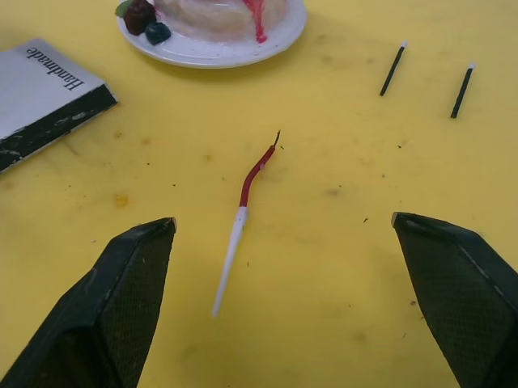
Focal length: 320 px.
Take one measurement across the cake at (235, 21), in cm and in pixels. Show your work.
Real size ≈ 6.6 cm
Edge pixels: (169, 21), (280, 21)
Size in pixels = 280 − 169 = 111 px
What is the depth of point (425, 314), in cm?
8.8
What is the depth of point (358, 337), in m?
0.112
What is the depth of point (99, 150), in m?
0.156
